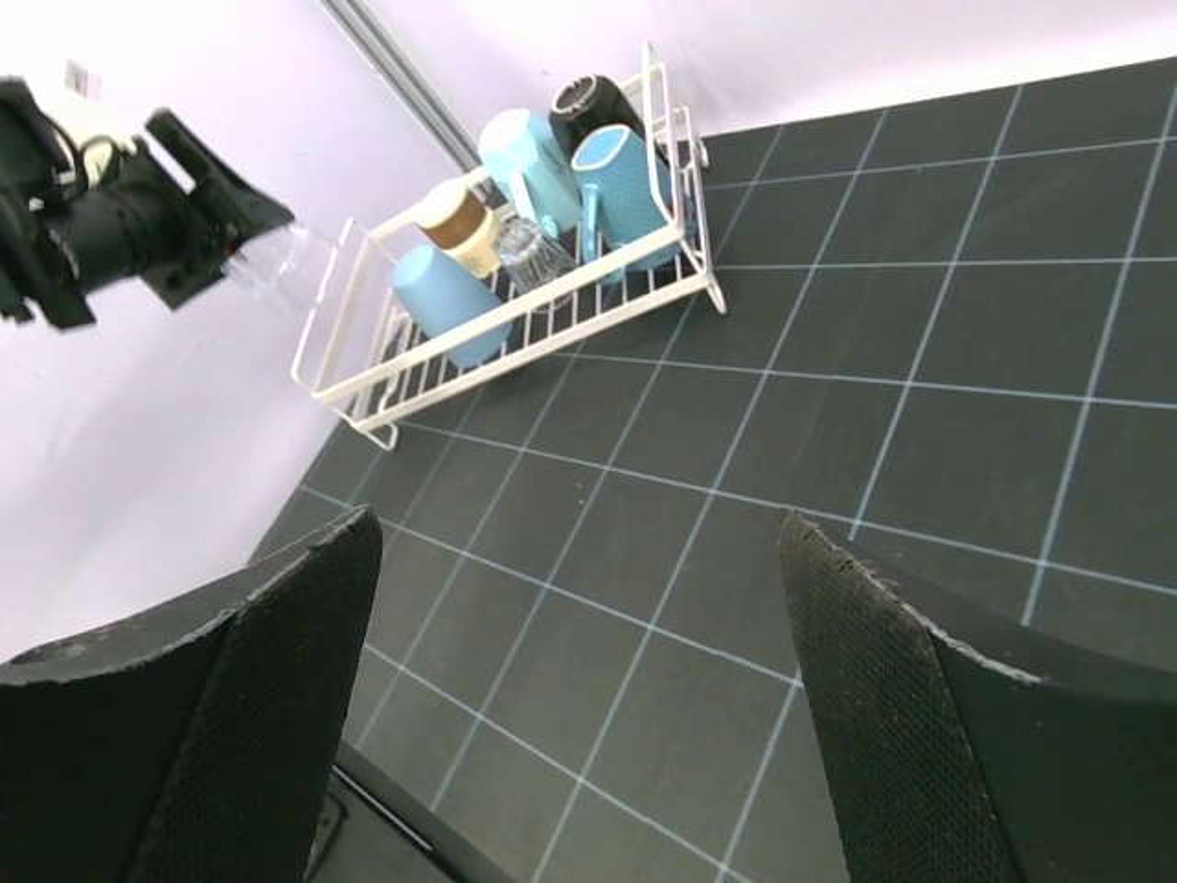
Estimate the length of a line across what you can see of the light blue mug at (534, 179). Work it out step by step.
Physical span ≈ 12.5 cm
Edges: (501, 113), (560, 231)
Span in the image = sqrt((560 - 501)^2 + (231 - 113)^2) = 132 px
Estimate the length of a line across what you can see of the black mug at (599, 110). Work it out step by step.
Physical span ≈ 7.1 cm
Edges: (552, 124), (628, 102)
Span in the image = sqrt((628 - 552)^2 + (124 - 102)^2) = 79 px
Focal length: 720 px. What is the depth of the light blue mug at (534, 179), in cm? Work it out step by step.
Distance = focal length * physical span / span in the image = 720 * 12.5 / 132 = 68.2 cm
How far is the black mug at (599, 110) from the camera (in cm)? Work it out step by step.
Distance = focal length * physical span / span in the image = 720 * 7.1 / 79 = 64.7 cm
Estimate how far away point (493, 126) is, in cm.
70.3
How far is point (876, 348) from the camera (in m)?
0.52
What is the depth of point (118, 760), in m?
0.07
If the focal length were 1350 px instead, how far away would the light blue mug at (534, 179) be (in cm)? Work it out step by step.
Distance = focal length * physical span / span in the image = 1350 * 12.5 / 132 = 127.8 cm
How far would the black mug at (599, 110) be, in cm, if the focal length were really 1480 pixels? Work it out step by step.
Distance = focal length * physical span / span in the image = 1480 * 7.1 / 79 = 133.0 cm
